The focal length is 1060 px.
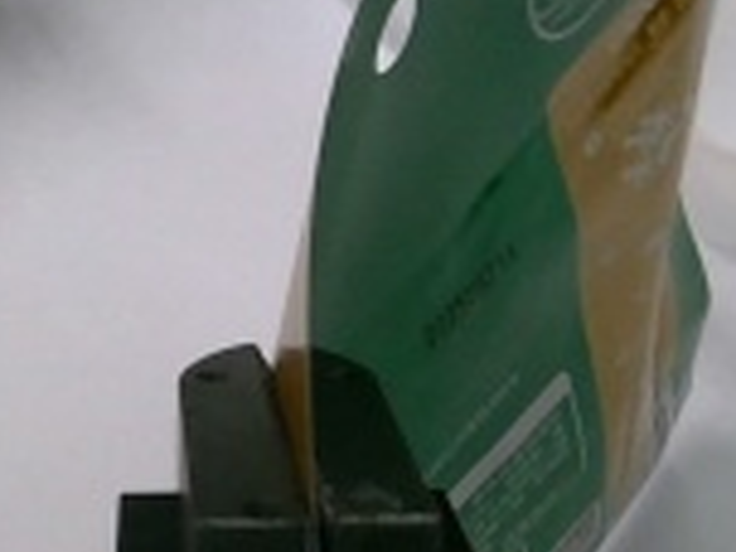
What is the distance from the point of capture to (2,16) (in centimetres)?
47.3

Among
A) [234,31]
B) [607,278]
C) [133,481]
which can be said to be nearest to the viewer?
[607,278]

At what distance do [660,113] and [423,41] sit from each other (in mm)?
79

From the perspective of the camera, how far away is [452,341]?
14.3 cm

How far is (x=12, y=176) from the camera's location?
415mm

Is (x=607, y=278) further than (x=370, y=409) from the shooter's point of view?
Yes

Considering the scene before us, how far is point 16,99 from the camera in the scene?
441 millimetres

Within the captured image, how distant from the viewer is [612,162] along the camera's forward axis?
0.16 m

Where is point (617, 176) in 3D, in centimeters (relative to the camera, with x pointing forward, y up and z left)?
(16.7, 1.4, -3.6)

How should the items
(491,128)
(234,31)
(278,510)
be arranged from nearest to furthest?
1. (278,510)
2. (491,128)
3. (234,31)

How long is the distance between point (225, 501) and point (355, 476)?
1.0 cm

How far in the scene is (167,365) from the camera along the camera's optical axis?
35.3cm

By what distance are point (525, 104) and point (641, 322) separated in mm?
80

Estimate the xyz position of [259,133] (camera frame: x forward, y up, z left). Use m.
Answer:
(0.408, 0.054, 0.043)

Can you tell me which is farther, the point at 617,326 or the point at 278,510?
the point at 617,326

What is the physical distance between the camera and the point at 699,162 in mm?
314

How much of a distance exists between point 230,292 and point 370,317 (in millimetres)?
254

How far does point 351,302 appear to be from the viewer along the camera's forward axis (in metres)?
0.11

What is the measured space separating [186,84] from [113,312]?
0.359 feet

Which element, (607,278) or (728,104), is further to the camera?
(728,104)

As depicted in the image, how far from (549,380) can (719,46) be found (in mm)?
247

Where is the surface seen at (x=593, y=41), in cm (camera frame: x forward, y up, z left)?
(13.5, 2.8, -2.6)

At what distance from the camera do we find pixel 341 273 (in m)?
0.11
